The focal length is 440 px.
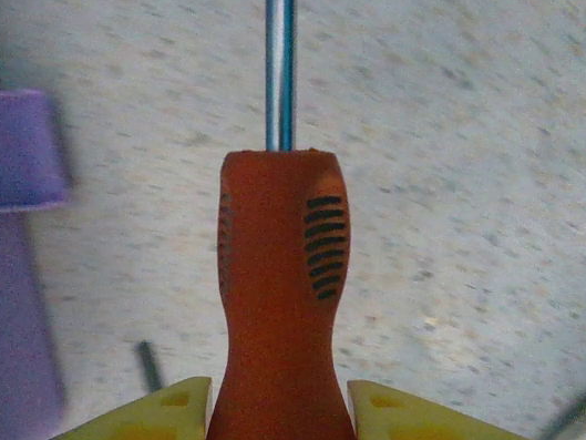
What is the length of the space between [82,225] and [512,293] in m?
0.175

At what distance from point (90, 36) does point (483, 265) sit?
182 millimetres

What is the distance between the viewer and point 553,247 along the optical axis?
0.155 metres

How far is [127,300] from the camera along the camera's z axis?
0.183 metres

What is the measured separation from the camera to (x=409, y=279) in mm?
164

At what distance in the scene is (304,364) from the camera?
6.5cm

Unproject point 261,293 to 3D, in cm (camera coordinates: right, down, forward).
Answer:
(-0.5, 1.1, 6.4)

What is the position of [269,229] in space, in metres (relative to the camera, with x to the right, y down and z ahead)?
(-0.003, 0.002, 0.064)

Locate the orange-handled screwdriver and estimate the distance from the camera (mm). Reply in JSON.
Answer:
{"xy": [280, 293], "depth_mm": 64}

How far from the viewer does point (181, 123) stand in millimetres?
176

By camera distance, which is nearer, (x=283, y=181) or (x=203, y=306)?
(x=283, y=181)

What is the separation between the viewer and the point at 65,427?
0.191m

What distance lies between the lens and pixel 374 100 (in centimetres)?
16.4

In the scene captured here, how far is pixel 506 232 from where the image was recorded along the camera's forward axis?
15.8cm

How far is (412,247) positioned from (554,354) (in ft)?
0.207

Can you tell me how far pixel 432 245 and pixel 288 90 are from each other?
109 millimetres

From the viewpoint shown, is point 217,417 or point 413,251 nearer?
point 217,417

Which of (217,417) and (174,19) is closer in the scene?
(217,417)
